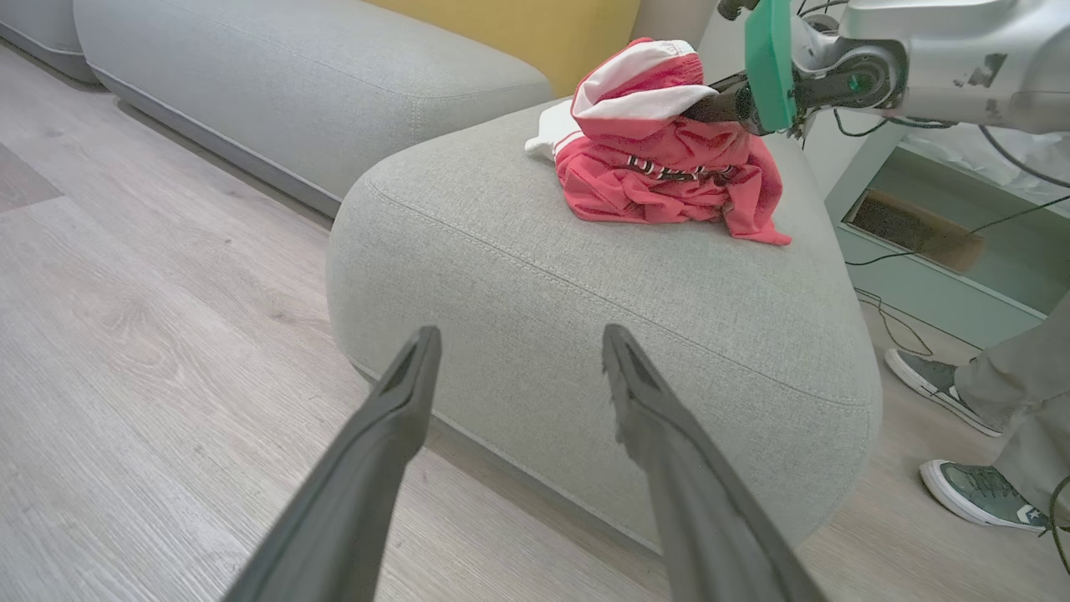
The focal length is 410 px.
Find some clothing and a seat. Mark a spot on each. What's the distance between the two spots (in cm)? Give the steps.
Clothing: pixel (660, 150), depth ≈ 36.1 cm
Seat: pixel (586, 318), depth ≈ 33.8 cm
Offset across the image ≈ 16.1 cm
Depth offset = 36.1 - 33.8 = 2.3 cm
Distance = sqrt(offset across the image^2 + depth offset^2) = sqrt(16.1^2 + 2.3^2) = 16.3 cm
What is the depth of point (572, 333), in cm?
34.2
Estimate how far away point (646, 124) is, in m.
0.344
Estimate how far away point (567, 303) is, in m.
0.342
